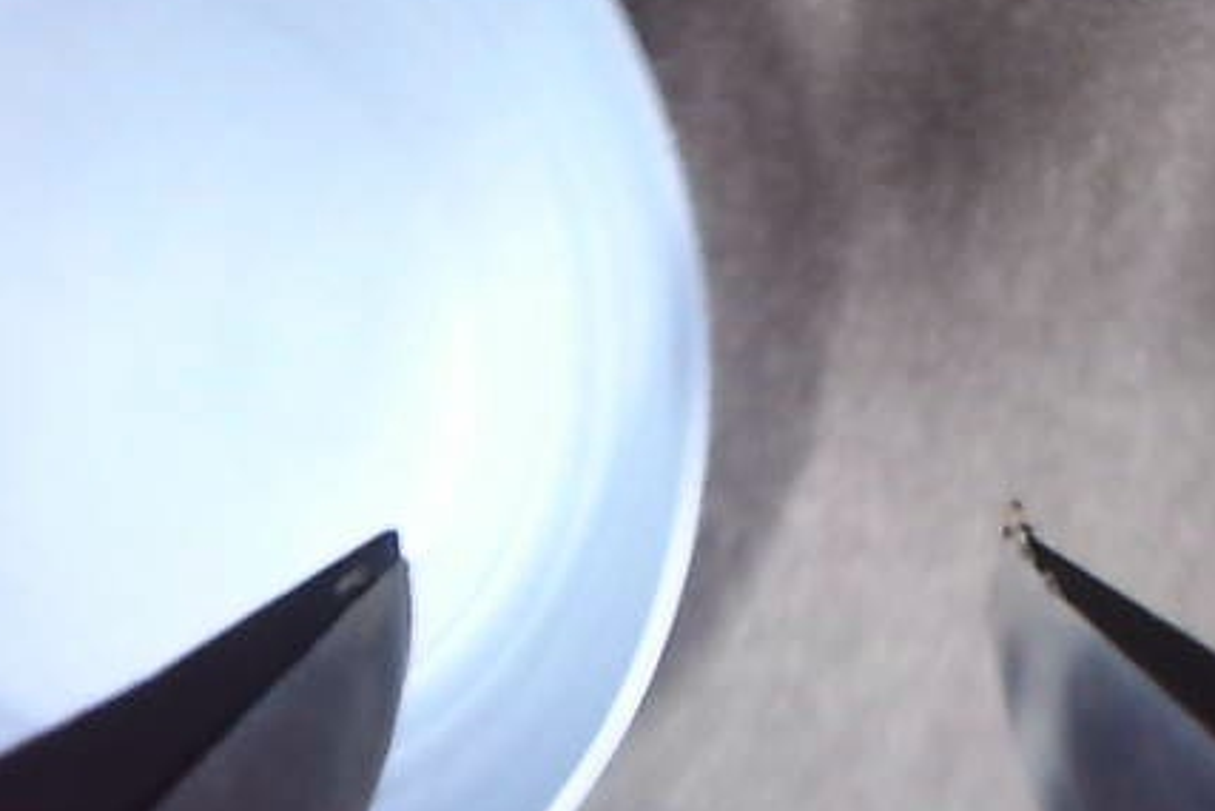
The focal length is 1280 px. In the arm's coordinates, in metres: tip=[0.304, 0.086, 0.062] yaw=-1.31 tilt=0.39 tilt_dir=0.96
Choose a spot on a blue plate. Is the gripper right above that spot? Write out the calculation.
Blue plate: pixel (140, 266)
Where the gripper would land: (791, 474)
Error right in the image ≈ -0.105 m
Error up in the image ≈ 0.028 m
Image right, in the arm's axes = (cos(yaw), sin(yaw)) = (cos(-1.31), sin(-1.31)) = (0.258, -0.966)
Image up, in the arm's axes = (-sin(yaw), cos(yaw)) = (0.966, 0.258)
Move = error right · image right + error up · image up = -0.105 · (0.258, -0.966) + 0.028 · (0.966, 0.258) = (0.000, 0.109) m
New position = tip + move = (0.304, 0.086) + (0.000, 0.109) = (0.304, 0.195) m
Length of the move = √(0.000² + 0.109²) = 0.109 m
Lined up (within 0.02 m)? 0.109 ≥ 0.02, so no
